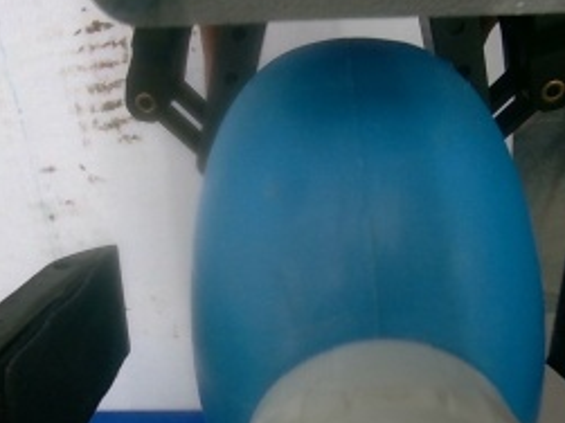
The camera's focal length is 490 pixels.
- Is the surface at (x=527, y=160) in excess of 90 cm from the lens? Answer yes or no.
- No.
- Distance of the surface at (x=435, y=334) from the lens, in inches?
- Close to 2.0 in.
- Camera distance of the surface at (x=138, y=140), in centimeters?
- It's roughly 30.7 cm from the lens.
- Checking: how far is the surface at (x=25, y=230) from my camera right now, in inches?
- That's 13.0 in.
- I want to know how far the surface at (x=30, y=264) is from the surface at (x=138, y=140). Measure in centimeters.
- roughly 12.0 cm
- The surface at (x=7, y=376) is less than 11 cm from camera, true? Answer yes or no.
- Yes.
